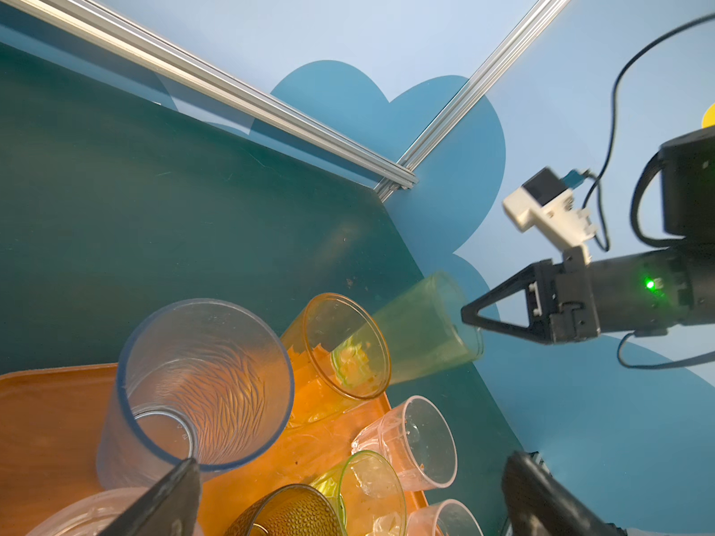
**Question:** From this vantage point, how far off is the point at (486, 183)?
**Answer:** about 0.729 m

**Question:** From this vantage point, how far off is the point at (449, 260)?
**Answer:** about 0.769 m

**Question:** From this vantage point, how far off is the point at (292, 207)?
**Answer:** about 0.520 m

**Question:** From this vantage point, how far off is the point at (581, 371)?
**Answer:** about 0.600 m

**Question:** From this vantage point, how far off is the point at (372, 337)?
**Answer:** about 0.251 m

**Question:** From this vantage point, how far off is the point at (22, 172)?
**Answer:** about 0.267 m

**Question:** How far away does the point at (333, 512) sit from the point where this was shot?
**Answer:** about 0.202 m

